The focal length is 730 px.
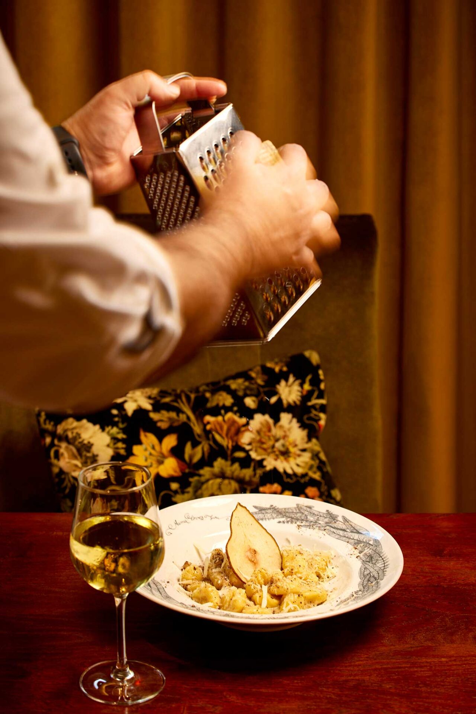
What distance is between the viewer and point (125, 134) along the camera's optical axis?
118 cm

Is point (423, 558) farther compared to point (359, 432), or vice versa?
point (359, 432)

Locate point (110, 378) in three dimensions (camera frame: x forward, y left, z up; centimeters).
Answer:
(63, 11, -2)

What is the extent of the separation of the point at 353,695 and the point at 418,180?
1.64 meters

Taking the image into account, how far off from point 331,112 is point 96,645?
1.62m

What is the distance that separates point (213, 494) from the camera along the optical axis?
1519 millimetres

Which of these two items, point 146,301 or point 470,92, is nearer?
point 146,301

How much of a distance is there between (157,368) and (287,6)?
1.67m

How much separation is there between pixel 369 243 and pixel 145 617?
1126 millimetres

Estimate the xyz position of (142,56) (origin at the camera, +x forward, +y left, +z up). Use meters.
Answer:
(1.96, 0.26, 0.81)

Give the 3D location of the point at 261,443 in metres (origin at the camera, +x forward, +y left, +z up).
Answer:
(1.58, -0.05, -0.19)

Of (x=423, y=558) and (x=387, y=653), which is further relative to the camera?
(x=423, y=558)

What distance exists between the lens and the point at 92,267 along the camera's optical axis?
570 mm

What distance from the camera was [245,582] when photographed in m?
0.94

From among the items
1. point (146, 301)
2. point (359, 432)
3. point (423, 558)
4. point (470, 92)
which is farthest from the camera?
point (470, 92)

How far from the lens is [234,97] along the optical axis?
81.0 inches

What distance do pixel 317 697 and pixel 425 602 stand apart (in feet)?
0.80

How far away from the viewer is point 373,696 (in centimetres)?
76

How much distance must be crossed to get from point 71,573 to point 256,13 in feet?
5.20

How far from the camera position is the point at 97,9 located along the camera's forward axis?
2029mm

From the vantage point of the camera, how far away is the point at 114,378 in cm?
63

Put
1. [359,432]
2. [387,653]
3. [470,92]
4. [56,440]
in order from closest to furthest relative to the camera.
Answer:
[387,653], [56,440], [359,432], [470,92]

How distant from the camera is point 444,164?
6.85ft
